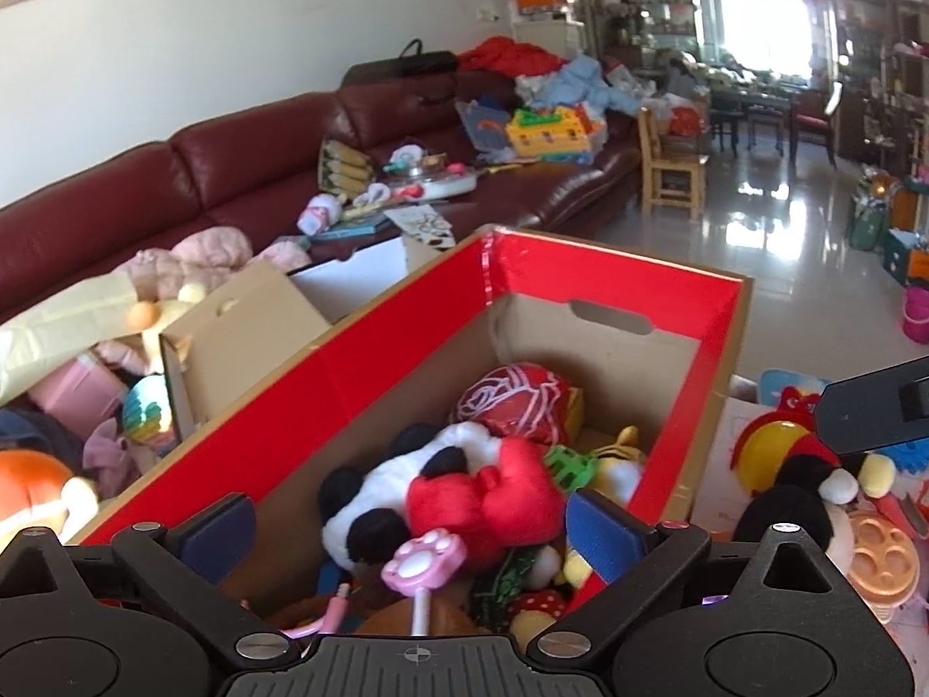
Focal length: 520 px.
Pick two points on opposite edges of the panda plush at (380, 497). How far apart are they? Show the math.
Actual size: about 14.7 cm
Edge pixels: (325, 548), (462, 422)
Apparent size = sqrt((462 - 325)^2 + (548 - 422)^2) = 186 px
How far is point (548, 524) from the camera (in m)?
0.325
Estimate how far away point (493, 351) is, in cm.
52.1
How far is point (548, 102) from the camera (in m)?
2.248
